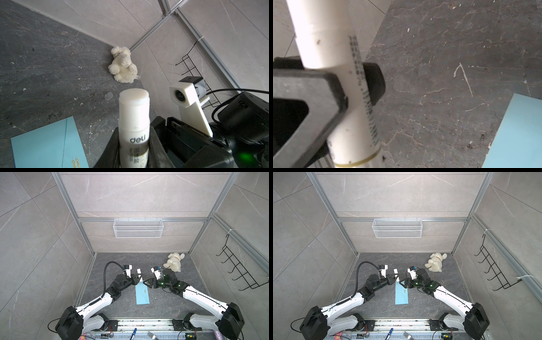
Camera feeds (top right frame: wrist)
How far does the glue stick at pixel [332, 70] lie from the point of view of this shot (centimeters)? It's about 8.6 centimeters away.
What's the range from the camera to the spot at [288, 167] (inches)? The depth is 3.6 inches.
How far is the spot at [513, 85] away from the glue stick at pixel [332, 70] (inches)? About 10.5 inches.
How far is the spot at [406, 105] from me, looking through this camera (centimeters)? Approximately 43.0 centimeters.
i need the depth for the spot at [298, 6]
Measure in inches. Its depth is about 3.3 inches.
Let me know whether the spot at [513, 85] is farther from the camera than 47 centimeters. no
